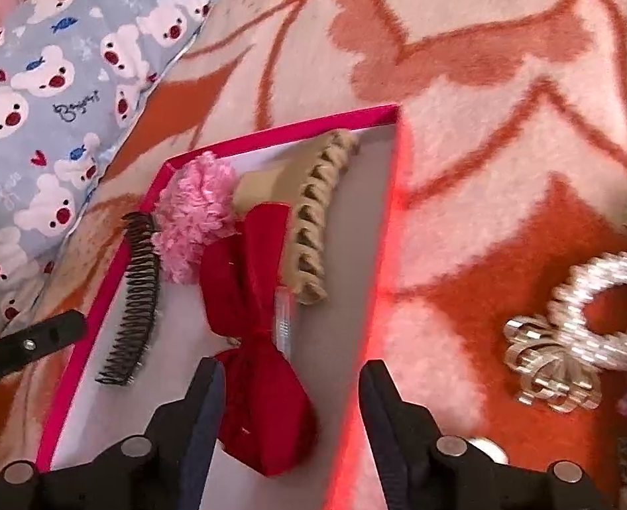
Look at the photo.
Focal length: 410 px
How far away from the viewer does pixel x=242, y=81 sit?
about 38.6 centimeters
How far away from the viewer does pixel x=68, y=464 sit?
about 22.1 centimeters
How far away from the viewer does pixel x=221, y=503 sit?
about 17.3 centimeters
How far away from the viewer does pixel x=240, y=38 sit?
about 41.8 centimeters
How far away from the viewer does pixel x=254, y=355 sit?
about 18.4 centimeters
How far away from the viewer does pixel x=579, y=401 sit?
about 13.9 centimeters
